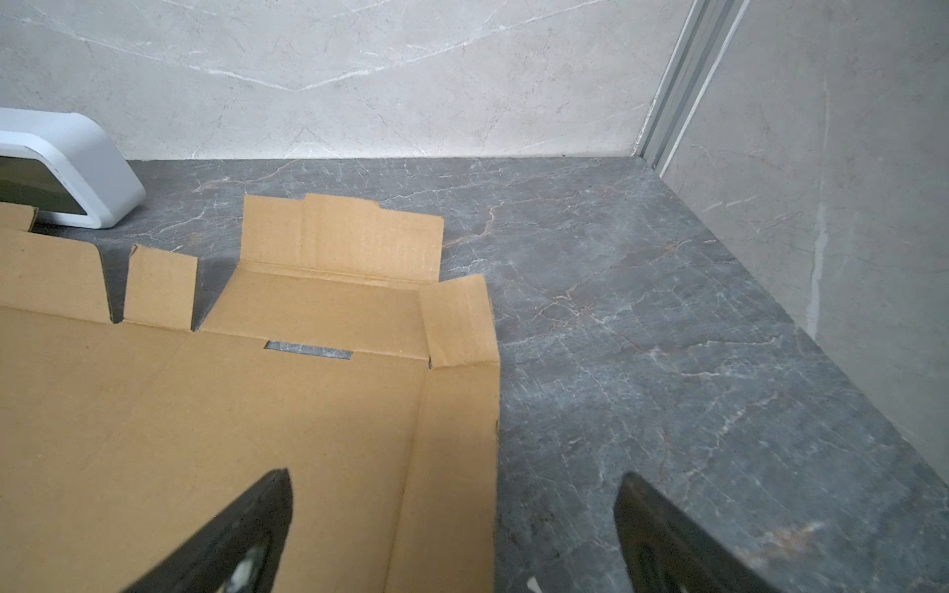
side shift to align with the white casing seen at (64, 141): Left: 286 mm.
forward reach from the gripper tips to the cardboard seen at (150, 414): 80 mm.
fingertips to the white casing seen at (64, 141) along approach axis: 211 mm.
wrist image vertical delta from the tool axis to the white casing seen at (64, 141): Up: 75 mm.
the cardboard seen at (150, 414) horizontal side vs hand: Left.
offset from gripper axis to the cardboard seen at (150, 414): Left: 169 mm and down: 52 mm.
